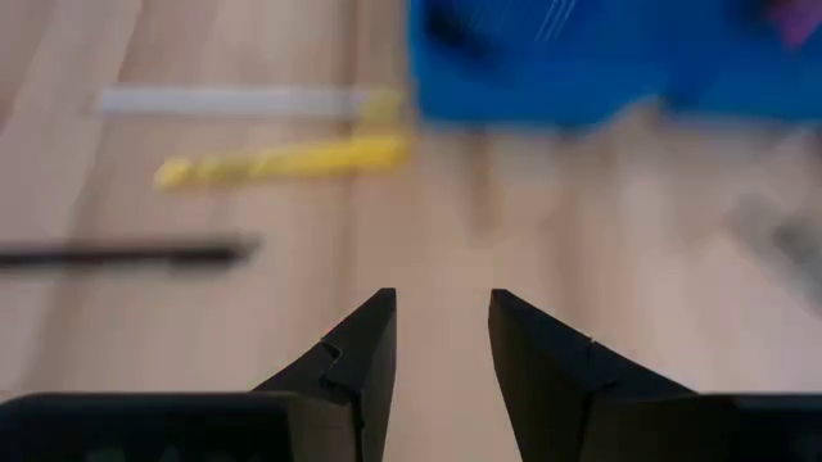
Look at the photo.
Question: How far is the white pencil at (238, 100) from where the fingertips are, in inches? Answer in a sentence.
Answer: From the end effector fingertips to the white pencil at (238, 100) it is 7.9 in.

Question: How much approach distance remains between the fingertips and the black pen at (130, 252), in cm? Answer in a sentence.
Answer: Projected onto the approach axis, the distance from the fingertips to the black pen at (130, 252) comes to 9.0 cm.

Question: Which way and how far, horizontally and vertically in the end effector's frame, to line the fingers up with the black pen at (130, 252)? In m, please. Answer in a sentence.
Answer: It's 0.146 m to the left and 0.023 m down in the gripper's frame.

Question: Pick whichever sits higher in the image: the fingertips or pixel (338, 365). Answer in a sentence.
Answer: The fingertips are higher in the image.

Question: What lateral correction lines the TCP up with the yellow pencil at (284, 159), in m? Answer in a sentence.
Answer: To line the gripper up with the yellow pencil at (284, 159), it needs to move 0.080 m to the left.

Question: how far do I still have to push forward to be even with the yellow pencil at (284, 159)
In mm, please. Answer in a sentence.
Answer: Ignoring sideways offset, the yellow pencil at (284, 159) is ahead of the fingertips along the gripper's axis by 137 mm.

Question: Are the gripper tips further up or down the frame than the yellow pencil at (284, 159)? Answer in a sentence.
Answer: In the frame, the gripper tips appear further down.

